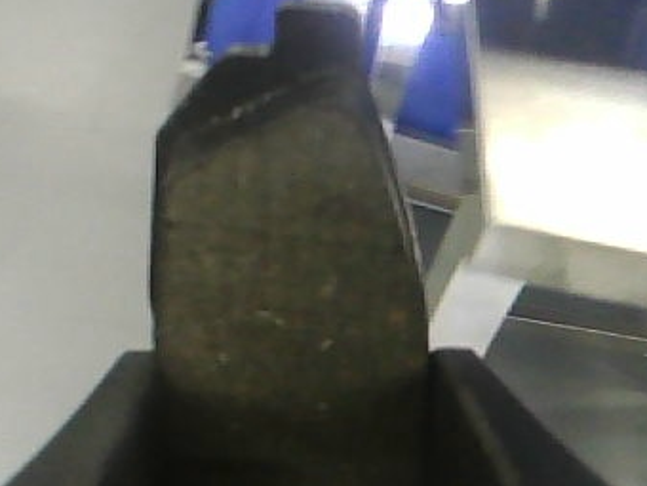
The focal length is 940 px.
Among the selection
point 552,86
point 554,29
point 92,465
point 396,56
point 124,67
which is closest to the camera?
point 92,465

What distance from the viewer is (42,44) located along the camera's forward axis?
5.516ft

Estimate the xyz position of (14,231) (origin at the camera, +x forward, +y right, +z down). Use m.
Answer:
(1.392, -0.461, -0.017)

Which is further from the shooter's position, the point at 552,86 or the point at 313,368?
the point at 552,86

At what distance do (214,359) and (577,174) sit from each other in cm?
39.1

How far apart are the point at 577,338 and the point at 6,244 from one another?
0.874 metres

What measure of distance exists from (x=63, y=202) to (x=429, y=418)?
4.585ft

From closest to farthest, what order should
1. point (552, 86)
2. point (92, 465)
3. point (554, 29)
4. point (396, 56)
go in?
point (92, 465) < point (552, 86) < point (554, 29) < point (396, 56)

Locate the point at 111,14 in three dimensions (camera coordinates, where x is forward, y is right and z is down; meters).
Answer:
(1.773, -0.409, -0.439)

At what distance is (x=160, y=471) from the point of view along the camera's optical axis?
0.365ft

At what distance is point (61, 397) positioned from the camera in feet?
4.044

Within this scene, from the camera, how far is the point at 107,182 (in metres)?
1.491

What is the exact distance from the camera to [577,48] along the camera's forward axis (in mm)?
548

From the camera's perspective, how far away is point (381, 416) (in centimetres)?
11.4

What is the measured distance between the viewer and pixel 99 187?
1.482 meters

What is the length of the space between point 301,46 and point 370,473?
0.052m

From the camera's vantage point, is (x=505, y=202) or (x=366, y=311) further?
(x=505, y=202)

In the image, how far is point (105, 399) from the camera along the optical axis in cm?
10.6

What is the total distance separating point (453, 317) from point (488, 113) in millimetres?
108

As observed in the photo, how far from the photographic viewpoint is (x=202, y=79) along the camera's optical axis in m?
0.108

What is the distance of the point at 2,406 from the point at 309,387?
1184 mm

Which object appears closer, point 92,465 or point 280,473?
point 92,465

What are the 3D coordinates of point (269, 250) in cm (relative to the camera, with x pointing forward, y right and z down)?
(10.9, -0.6, 0.1)
